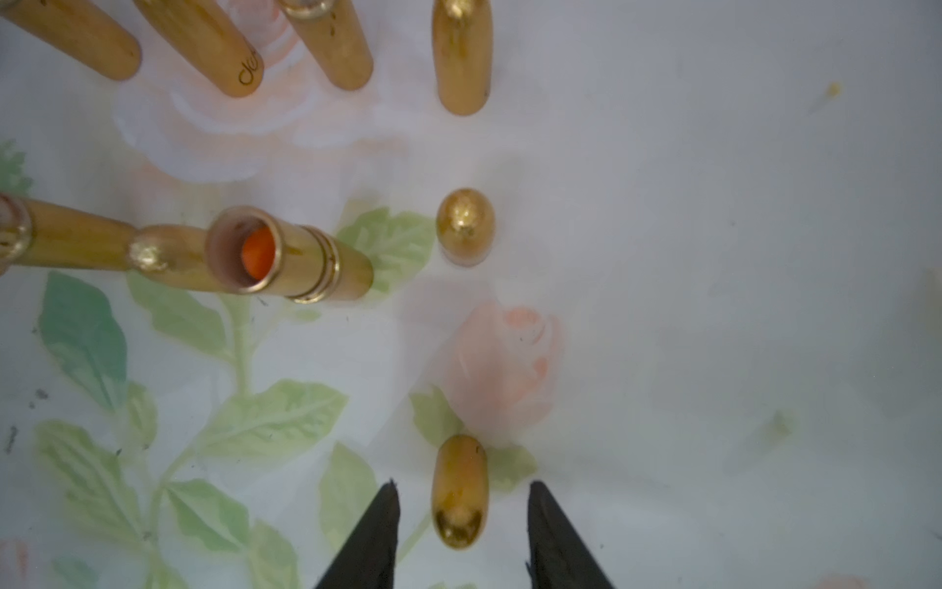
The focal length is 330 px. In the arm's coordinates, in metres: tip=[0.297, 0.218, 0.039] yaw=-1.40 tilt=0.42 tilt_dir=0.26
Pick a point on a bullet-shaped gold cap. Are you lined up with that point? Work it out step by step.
Bullet-shaped gold cap: at (459, 484)
Spot straight below the gripper: (464, 496)
Error right in the image ~ -0.002 m
Error up in the image ~ 0.001 m
Image right, in the arm's axes = (cos(yaw), sin(yaw)) = (cos(-1.40), sin(-1.40)) = (0.170, -0.985)
Image up, in the arm's axes = (-sin(yaw), cos(yaw)) = (0.985, 0.170)
Move = error right * image right + error up * image up = -0.002 * (0.170, -0.985) + 0.001 * (0.985, 0.170) = (0.001, 0.002) m
Goal = tip + move = (0.297, 0.218) + (0.001, 0.002) = (0.298, 0.220) m
Length of the move = sqrt(0.001**2 + 0.002**2) = 0.002 m
Lined up (within 0.02 m)? 0.002 < 0.02, so yes
